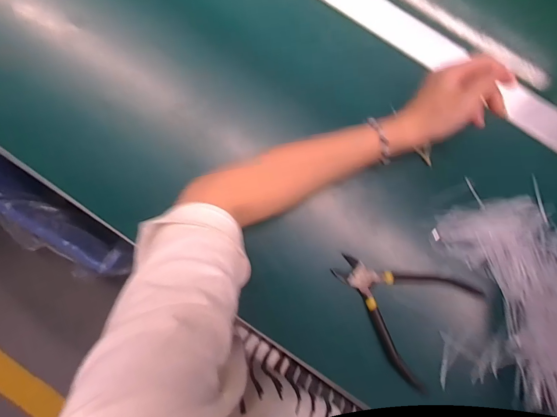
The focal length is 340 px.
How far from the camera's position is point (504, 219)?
0.365 m

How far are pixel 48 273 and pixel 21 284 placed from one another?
7.9 cm

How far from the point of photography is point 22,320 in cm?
107.7

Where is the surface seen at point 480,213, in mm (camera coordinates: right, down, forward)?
(220, 6, 366)

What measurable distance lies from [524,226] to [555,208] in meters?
0.043

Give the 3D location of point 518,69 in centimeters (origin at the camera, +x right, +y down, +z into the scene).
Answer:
(91.7, -53.3, 128.6)

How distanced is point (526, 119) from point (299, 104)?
1.255 ft

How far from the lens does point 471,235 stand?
36.5 cm

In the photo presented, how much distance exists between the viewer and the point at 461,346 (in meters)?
0.354

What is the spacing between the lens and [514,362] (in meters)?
0.352

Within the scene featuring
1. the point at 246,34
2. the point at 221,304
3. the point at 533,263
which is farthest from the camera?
the point at 246,34

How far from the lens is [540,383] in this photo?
0.351 meters

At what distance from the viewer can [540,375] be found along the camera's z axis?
0.352 meters

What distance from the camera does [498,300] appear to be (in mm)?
362

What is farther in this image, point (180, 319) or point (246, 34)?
point (246, 34)

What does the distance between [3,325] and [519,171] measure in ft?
4.523

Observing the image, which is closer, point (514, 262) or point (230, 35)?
point (514, 262)

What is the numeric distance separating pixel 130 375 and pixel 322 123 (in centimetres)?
58.7

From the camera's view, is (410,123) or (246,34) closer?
(410,123)

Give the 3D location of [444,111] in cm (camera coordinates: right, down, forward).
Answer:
(15.4, -9.0, 31.2)

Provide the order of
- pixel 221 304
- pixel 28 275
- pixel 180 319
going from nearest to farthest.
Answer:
pixel 180 319, pixel 221 304, pixel 28 275

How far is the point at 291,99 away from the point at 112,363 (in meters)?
0.600

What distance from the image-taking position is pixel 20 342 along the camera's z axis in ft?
3.515
